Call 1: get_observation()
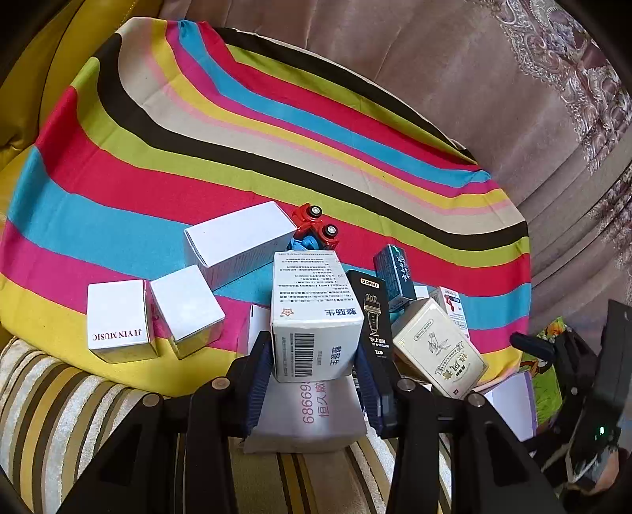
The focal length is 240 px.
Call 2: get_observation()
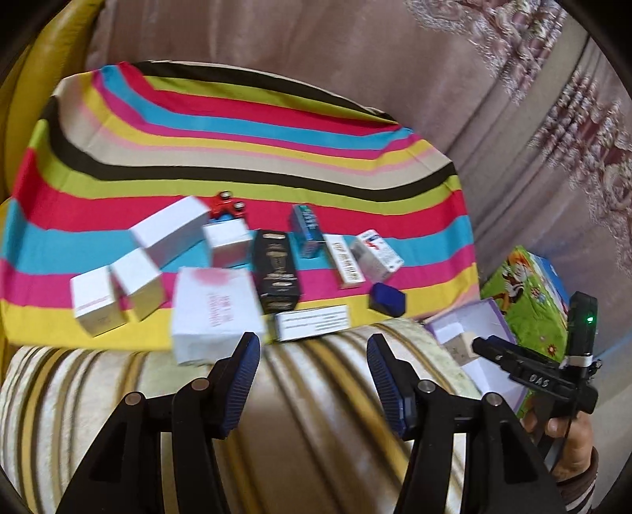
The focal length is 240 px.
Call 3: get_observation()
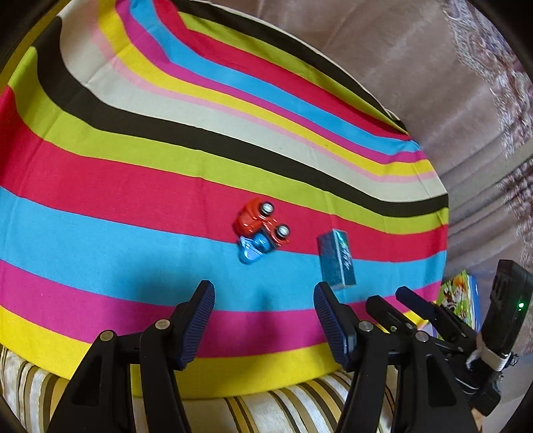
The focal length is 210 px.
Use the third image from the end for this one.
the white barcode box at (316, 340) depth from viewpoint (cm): 9.9
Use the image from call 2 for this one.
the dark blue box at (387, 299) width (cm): 3.6
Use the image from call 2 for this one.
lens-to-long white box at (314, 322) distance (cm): 21.4
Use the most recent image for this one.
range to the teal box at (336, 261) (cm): 21.9
